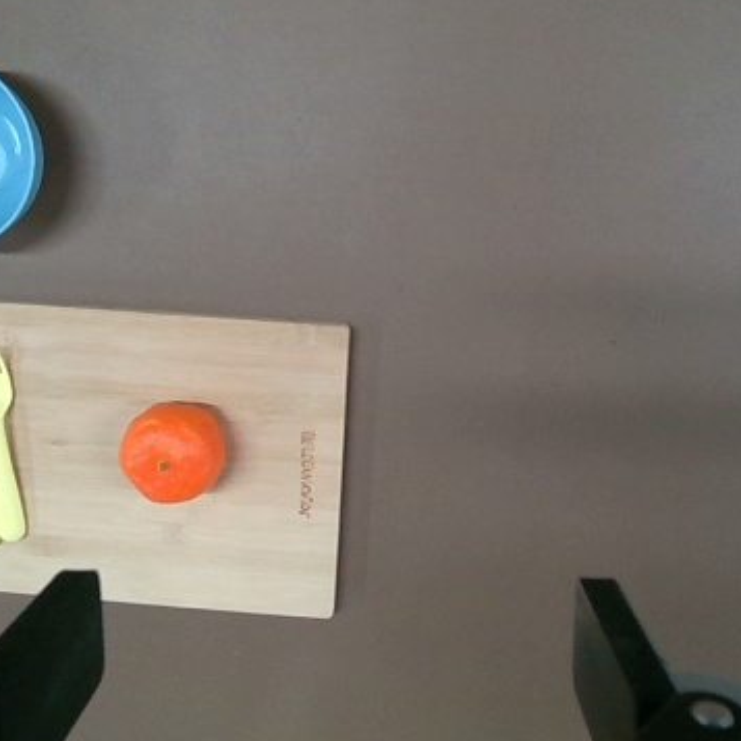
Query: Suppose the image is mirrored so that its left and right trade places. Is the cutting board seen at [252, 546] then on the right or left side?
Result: right
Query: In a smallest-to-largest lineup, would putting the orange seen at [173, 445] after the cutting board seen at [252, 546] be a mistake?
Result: yes
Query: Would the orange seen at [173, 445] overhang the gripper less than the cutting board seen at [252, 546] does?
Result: yes
